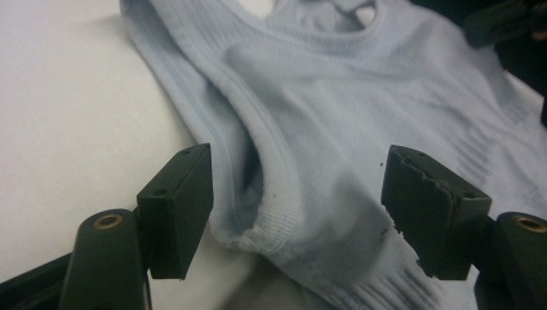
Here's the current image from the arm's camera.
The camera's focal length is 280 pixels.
Input: Using depth, how far is the point at (297, 159) from the point at (305, 98)? Tell me briefly.
Output: Estimated: 4.8 centimeters.
Input: please estimate depth for the point at (232, 82)
Tell me briefly.
Output: Estimated at 16.9 centimeters.
Input: what is distance of the point at (488, 67) to the camera
Tell me briefly.
Output: Somewhere near 25.9 centimeters.
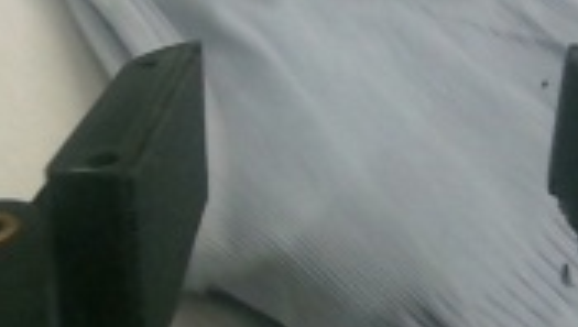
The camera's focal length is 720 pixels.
Input: Using depth, how far is the point at (295, 189) from the point at (480, 67)? Tell me briefly.
Output: Estimated: 8.6 centimeters.
Input: please estimate depth for the point at (447, 143)
Tell me briefly.
Output: Estimated at 21.1 centimeters.
Input: what is distance of the point at (331, 305) to the camera
Tell me briefly.
Output: Somewhere near 17.8 centimeters.
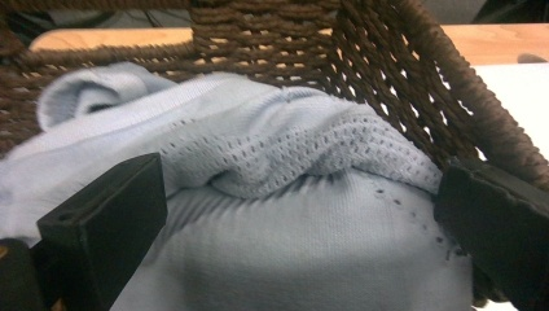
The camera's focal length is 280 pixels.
Input: Using depth, how far is the point at (478, 62) from the point at (97, 158)? Tell me briefly.
Output: Estimated: 39.8 centimeters.
Input: please estimate depth for the point at (365, 272)
Tell me briefly.
Output: Estimated at 8.4 centimeters.
Input: what is distance of the point at (228, 136) to the camera
Tell me briefly.
Output: Somewhere near 9.5 centimeters.
